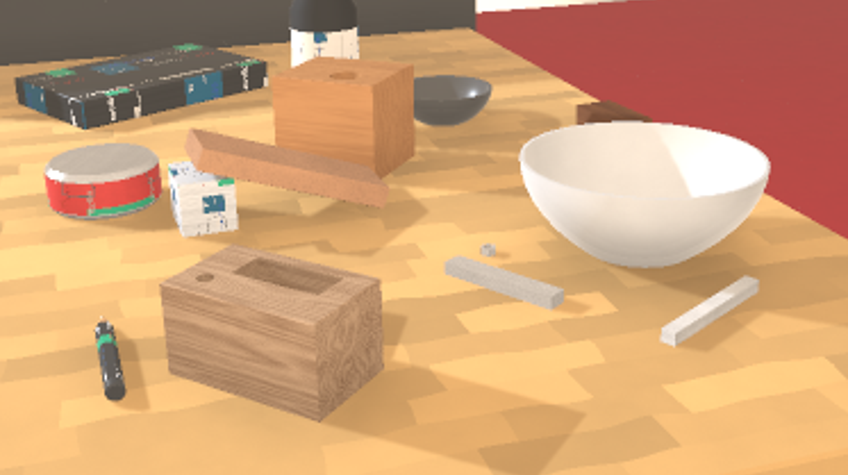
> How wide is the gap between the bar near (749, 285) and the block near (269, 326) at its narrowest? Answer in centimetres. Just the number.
15.6
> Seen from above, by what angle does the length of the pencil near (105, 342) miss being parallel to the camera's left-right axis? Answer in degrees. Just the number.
70
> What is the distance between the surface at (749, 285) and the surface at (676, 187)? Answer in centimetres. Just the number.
13.2
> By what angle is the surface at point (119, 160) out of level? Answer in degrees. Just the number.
1
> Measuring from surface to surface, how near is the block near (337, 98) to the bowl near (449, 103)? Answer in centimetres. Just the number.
5.9
